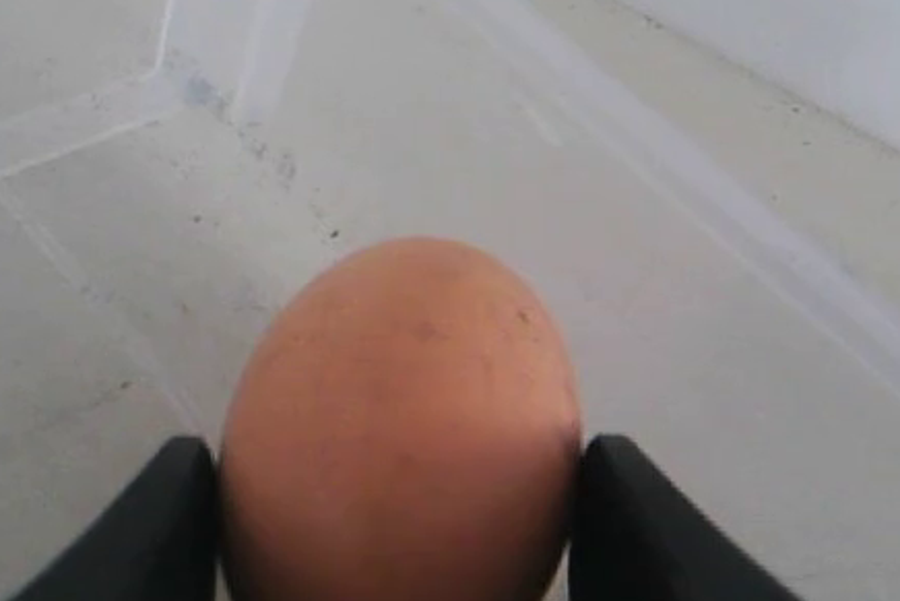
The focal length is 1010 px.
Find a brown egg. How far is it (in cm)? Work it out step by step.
Pixel: (403, 432)
Opposite edges: (221, 477), (572, 477)
Apparent span = 572 - 221 = 351 px
Real span ~ 3.8 cm
Depth = focal length * real span / apparent span = 1010 * 3.8 / 351 = 10.9 cm
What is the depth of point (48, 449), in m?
0.146
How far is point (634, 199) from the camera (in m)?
0.229
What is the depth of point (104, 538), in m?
0.092
